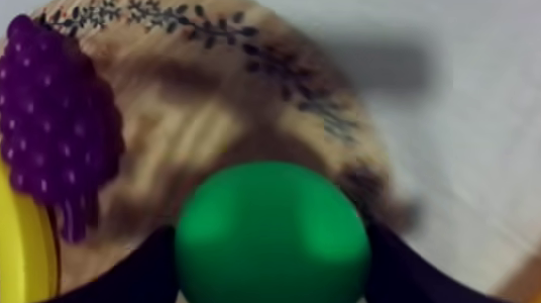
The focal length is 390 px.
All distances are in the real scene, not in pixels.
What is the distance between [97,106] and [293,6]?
0.119 m

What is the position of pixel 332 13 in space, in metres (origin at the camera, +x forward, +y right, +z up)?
(0.210, 0.035, 0.078)

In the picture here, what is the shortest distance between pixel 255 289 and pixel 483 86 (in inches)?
7.36

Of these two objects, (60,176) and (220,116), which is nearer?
(60,176)

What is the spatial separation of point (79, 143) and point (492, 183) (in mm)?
229

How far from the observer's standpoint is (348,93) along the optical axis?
0.643 ft

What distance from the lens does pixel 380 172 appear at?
0.195 m

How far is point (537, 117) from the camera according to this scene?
0.689 ft

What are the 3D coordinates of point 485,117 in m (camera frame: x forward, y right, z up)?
(0.210, 0.129, 0.020)

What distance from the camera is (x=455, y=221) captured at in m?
0.210

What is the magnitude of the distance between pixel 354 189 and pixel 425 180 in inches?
1.83

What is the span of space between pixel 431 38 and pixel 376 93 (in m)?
0.049

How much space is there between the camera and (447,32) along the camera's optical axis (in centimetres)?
21.0

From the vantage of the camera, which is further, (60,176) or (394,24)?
(394,24)

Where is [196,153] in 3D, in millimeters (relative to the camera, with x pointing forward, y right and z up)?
(207, -40, -1)

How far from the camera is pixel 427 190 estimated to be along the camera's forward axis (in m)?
0.210

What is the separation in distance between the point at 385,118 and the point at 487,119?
0.220 ft

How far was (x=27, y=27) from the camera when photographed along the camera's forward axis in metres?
0.174

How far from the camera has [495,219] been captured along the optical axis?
210 mm

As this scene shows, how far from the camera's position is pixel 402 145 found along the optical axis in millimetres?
210

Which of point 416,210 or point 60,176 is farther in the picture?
point 416,210
